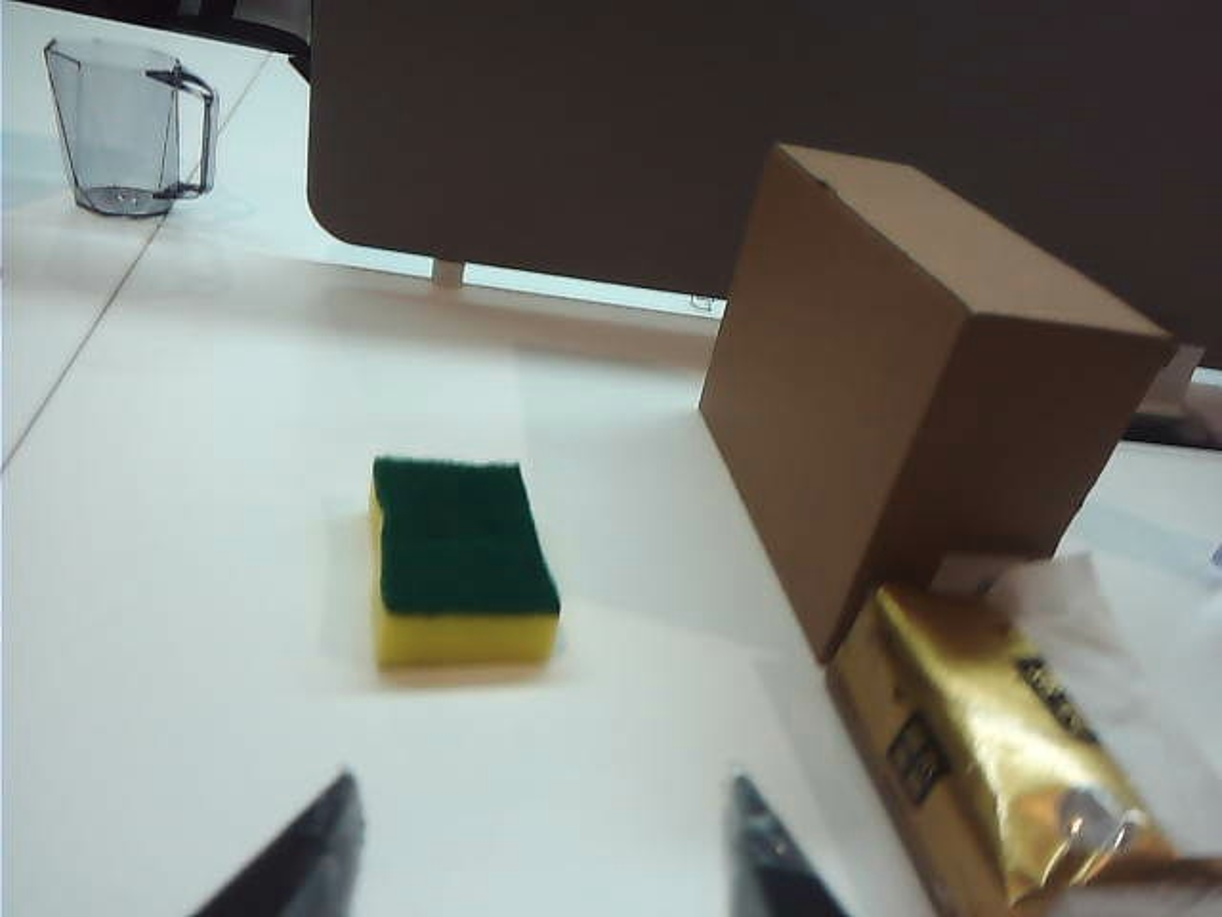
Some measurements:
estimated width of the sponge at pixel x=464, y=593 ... 69 mm
